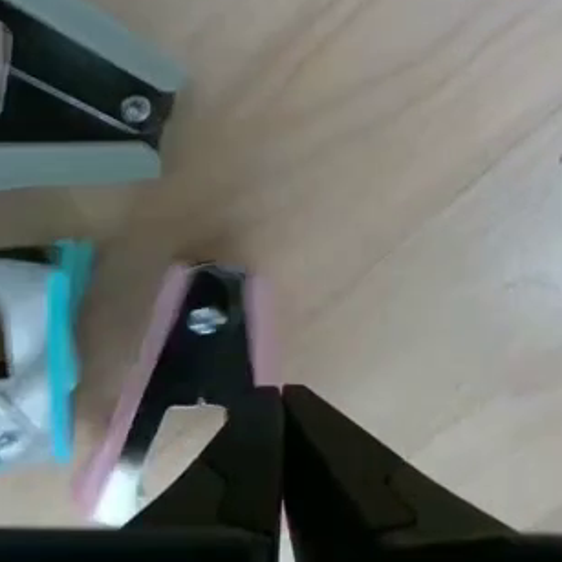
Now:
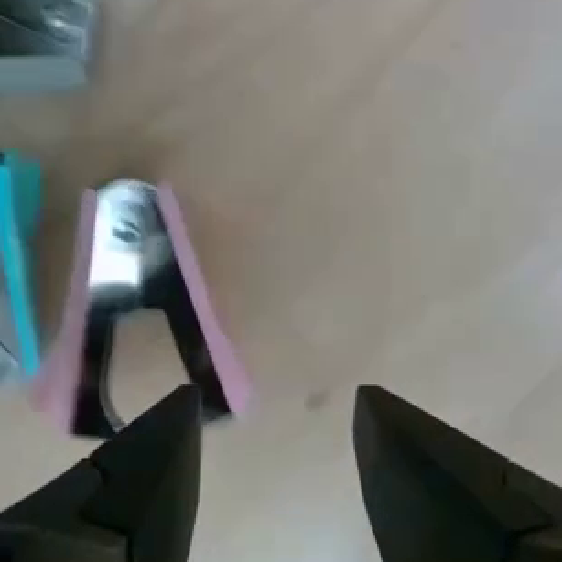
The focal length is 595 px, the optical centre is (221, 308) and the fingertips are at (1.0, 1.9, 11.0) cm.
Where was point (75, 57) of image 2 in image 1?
[152, 145]
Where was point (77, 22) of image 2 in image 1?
[157, 111]
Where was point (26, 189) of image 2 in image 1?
[78, 276]
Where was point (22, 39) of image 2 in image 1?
[95, 124]
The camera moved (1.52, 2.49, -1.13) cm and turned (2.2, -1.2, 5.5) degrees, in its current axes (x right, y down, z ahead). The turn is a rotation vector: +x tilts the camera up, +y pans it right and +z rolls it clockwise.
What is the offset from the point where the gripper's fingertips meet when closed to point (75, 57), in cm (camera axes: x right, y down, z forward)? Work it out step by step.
Same point in image 1: (152, 145)
Lens distortion: small
With the camera's turn undone = (152, 145) rotated by (-2.2, 1.2, -5.5) degrees = (151, 176)
Parallax in y = 176 − 57 = 119 px
Pixels from centre = 176 − 308 = -132 px
Depth = (focal length × move down − pixels from centre × move ahead) ÷ parallax = (595 × 2.49 − (-132) × (-1.13)) ÷ 119 = (1481.55 − 149.16) ÷ 119 = 1332.39 ÷ 119 = 11.2 cm
Right of the camera = (x − centre x) × depth ÷ focal length = (75 − 221) × 11.2 ÷ 595 = -2.7 cm
Down from the camera = (y − centre y) × depth ÷ focal length = (57 − 308) × 11.2 ÷ 595 = -4.7 cm
Offset = (right, down, depth) − fingertips = (-2.7, -4.7, 11.2) − (1.0, 1.9, 11.0) = (-3.7, -6.6, 0.2) cm
Would the fingertips close on that exact spot? no
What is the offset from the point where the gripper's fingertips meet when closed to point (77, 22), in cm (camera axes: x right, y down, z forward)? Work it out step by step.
Same point in image 1: (157, 111)
Lens distortion: small
With the camera's turn undone = (157, 111) rotated by (-2.2, 1.2, -5.5) degrees = (153, 143)
Parallax in y = 143 − 22 = 121 px
Pixels from centre = 143 − 308 = -165 px
Depth = (focal length × move down − pixels from centre × move ahead) ÷ parallax = (595 × 2.49 − (-165) × (-1.13)) ÷ 121 = (1481.55 − 186.45) ÷ 121 = 1295.1 ÷ 121 = 10.7 cm
Right of the camera = (x − centre x) × depth ÷ focal length = (77 − 221) × 10.7 ÷ 595 = -2.6 cm
Down from the camera = (y − centre y) × depth ÷ focal length = (22 − 308) × 10.7 ÷ 595 = -5.1 cm
Offset = (right, down, depth) − fingertips = (-2.6, -5.1, 10.7) − (1.0, 1.9, 11.0) = (-3.6, -7.0, -0.3) cm
Would the fingertips close on that exact spot? no
